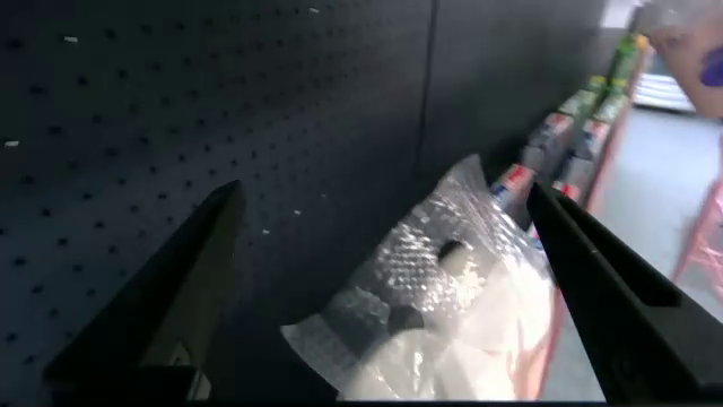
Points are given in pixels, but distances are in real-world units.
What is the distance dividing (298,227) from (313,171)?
0.243ft

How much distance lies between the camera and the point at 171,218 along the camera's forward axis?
349 millimetres

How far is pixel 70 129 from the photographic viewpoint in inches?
10.54

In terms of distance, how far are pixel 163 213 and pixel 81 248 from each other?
0.068 m

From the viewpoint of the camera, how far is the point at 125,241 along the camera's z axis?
318 millimetres

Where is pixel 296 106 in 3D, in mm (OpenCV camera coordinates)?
(-77, -117, 424)

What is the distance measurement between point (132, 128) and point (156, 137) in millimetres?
20

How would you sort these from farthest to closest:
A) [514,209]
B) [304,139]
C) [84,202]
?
[514,209], [304,139], [84,202]

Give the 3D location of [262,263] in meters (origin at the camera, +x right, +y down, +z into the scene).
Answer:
(-0.118, 0.064, 0.432)

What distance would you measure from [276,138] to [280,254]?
5.47 inches

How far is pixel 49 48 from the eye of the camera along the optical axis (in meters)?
0.247

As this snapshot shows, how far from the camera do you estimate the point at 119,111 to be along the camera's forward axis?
0.290 m

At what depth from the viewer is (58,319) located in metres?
0.289

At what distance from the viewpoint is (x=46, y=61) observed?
0.811 ft

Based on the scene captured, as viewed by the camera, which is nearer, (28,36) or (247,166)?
(28,36)

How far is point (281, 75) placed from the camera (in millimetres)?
394

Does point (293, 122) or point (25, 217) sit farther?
point (293, 122)
